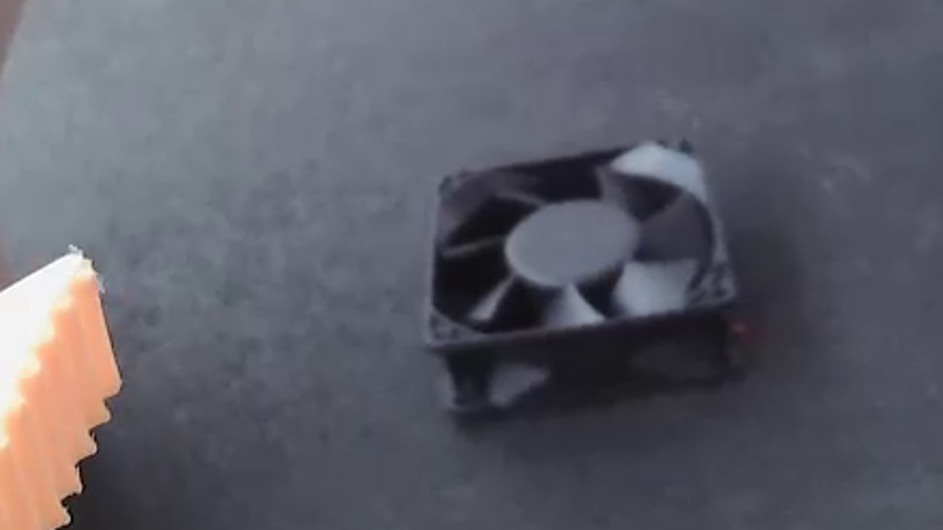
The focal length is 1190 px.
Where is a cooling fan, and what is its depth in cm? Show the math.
Position in the image: (584, 273)
Edge pixels: (429, 297), (726, 255)
Size in the image = sqrt((726 - 429)^2 + (297 - 255)^2) = 300 px
Actual size: about 9.3 cm
Depth = focal length * actual size / size in the image = 1190 * 9.3 / 300 = 36.9 cm
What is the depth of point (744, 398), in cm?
34.5
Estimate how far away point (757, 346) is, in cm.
36.4
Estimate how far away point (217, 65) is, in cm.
60.0
